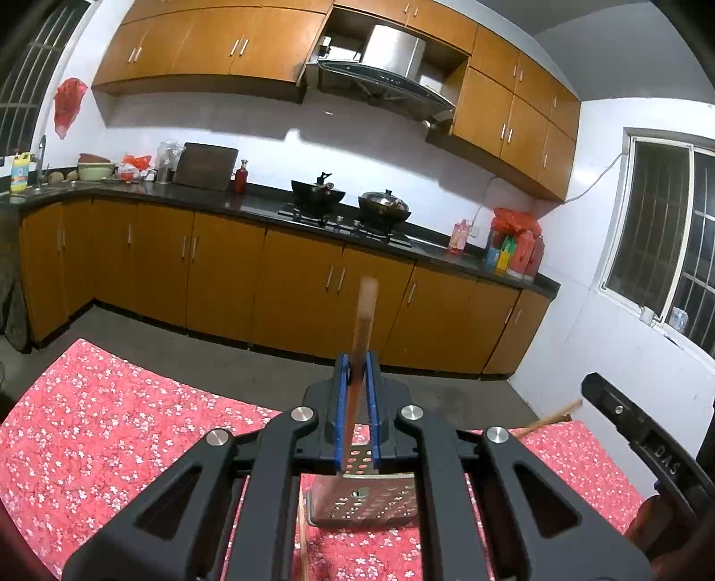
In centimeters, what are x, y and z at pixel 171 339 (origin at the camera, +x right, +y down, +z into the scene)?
(-103.6, 27.7, 127.2)

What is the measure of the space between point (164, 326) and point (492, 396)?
218.4 centimetres

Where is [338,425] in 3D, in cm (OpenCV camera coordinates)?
(-0.5, 3.9, 7.4)

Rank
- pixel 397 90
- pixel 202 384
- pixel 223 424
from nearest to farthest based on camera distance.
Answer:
pixel 223 424
pixel 202 384
pixel 397 90

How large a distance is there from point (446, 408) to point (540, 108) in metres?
2.152

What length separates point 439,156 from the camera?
1.744 meters

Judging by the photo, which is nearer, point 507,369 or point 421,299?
point 421,299

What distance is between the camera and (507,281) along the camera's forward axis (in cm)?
154.4

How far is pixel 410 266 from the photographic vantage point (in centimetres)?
139.8

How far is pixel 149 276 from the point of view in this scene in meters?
1.185

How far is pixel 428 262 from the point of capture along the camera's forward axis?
1.406 meters

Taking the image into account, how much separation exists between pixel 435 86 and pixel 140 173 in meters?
2.167

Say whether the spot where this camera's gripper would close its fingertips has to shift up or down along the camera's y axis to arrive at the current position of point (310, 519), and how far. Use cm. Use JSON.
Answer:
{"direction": "down", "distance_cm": 22.7}

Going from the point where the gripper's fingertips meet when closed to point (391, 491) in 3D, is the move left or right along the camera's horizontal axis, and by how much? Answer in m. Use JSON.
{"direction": "right", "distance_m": 0.031}

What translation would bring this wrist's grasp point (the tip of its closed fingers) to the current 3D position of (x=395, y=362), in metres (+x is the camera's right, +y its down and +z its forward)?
(0.232, 0.398, 1.485)

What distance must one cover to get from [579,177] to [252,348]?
2591mm

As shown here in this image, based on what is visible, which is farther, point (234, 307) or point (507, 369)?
point (507, 369)

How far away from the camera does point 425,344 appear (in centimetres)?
159.9

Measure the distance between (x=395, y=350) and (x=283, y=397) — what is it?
0.697 metres

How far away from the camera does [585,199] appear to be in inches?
55.61

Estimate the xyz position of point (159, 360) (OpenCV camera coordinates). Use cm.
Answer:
(-99.5, 35.4, 110.1)

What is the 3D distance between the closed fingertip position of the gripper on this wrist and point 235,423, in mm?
307

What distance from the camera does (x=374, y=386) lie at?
0.299 feet

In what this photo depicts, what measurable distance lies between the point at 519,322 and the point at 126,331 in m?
2.489

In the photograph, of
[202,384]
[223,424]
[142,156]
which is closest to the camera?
[223,424]

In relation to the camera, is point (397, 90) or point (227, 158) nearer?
point (397, 90)

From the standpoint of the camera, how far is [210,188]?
1528 millimetres
